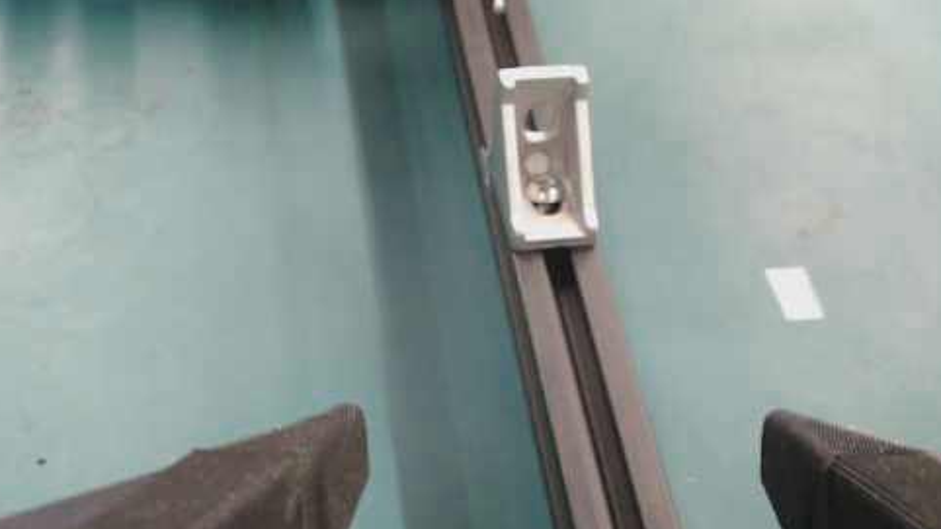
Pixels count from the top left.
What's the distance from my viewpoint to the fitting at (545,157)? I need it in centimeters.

About 27.5 cm.

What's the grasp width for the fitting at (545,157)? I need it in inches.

About 0.8 in.

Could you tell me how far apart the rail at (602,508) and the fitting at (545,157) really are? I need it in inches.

About 3.5 in.

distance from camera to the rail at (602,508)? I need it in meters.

About 0.225 m.

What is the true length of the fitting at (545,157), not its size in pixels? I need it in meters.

About 0.038 m.

